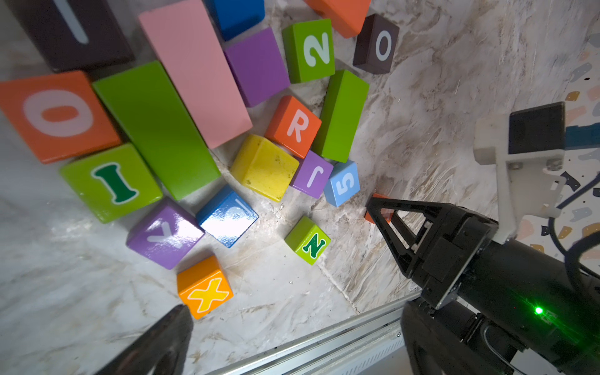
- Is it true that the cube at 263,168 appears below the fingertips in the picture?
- no
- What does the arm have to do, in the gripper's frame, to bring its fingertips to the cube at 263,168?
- 19 mm to the left / 45 mm up / 55 mm forward
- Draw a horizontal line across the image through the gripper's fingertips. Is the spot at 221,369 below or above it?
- below
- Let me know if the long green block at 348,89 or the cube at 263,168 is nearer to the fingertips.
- the cube
